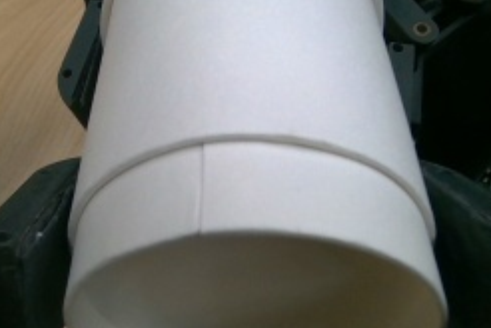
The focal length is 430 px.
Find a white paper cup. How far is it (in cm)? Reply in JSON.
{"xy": [256, 291], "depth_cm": 7.1}
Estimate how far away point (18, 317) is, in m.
0.068
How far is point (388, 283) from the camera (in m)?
0.066
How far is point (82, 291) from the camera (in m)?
0.070
